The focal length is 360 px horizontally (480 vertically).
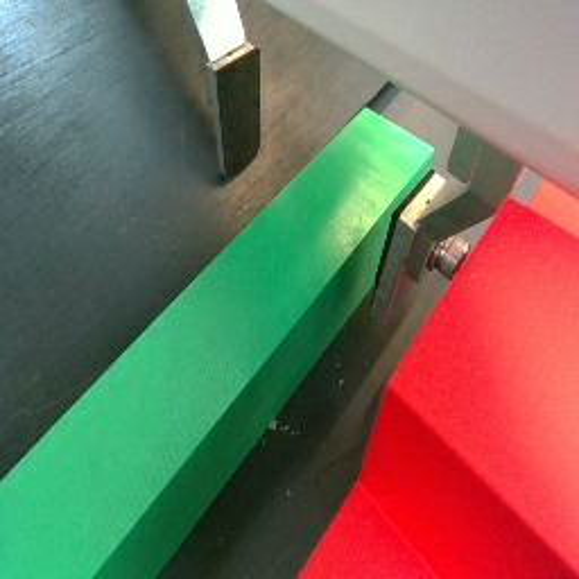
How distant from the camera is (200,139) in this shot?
0.540 feet

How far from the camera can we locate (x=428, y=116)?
0.220 metres

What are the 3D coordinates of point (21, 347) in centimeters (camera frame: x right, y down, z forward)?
(-9.8, 1.5, 13.1)

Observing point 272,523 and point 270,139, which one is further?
point 270,139

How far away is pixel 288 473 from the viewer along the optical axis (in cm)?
13.2

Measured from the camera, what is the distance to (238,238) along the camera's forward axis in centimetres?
13.6

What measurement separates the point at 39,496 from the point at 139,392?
0.033 metres

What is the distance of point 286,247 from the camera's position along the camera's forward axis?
13.3cm

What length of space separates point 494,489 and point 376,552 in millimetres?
33

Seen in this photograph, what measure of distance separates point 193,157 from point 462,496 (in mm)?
151

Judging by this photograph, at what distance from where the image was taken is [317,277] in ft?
0.412

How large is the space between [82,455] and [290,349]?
0.068 m

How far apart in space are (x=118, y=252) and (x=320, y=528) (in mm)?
113

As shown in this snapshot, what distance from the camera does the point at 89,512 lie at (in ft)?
0.315

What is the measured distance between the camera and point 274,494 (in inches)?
5.10

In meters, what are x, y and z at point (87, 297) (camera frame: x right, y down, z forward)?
(-0.079, 0.002, 0.141)

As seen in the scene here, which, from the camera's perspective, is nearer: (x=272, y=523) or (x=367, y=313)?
(x=272, y=523)

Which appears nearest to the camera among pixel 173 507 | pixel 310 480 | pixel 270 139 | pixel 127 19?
pixel 173 507

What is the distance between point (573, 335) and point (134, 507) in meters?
0.101

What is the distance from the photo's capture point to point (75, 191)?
0.141 m

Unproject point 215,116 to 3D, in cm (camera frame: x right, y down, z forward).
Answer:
(-2.7, -5.4, 14.4)

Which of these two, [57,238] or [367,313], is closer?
[57,238]

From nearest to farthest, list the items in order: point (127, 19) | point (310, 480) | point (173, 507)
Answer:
point (173, 507), point (310, 480), point (127, 19)
